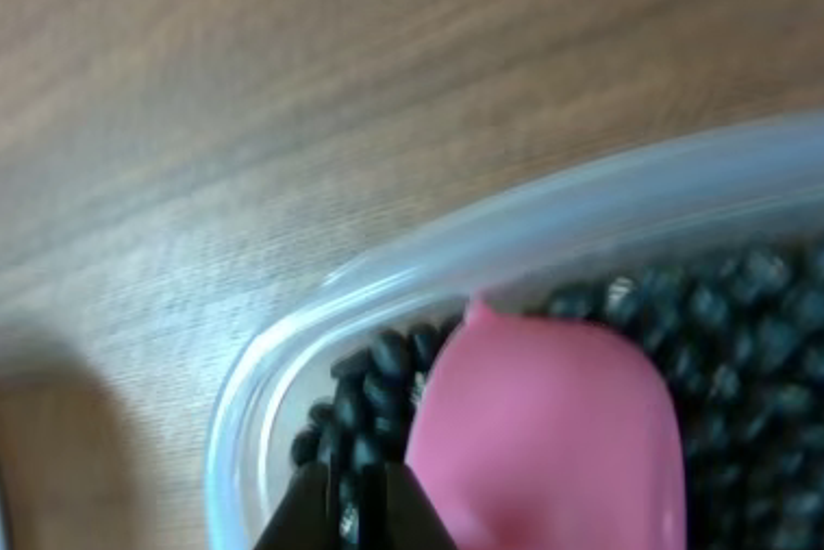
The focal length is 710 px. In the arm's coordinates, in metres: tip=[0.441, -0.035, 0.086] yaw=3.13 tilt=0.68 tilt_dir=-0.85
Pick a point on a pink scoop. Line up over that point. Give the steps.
Pink scoop: at (566, 542)
Where the gripper would land: (479, 428)
Gap right in the picture ~ 0.018 m
Gap up in the picture ~ -0.018 m
Picture right, in the arm's axes = (cos(yaw), sin(yaw)) = (cos(3.13), sin(3.13)) = (-1.000, 0.012)
Picture up, in the arm's axes = (-sin(yaw), cos(yaw)) = (-0.012, -1.000)
Move = gap right * picture right + gap up * picture up = 0.018 * (-1.000, 0.012) + (-0.018) * (-0.012, -1.000) = (-0.018, 0.018) m
New position = tip + move = (0.441, -0.035) + (-0.018, 0.018) = (0.423, -0.017) m
Length of the move = sqrt((-0.018)**2 + 0.018**2) = 0.025 m
Lined up before moving (within 0.02 m)? 0.025 >= 0.02, so no
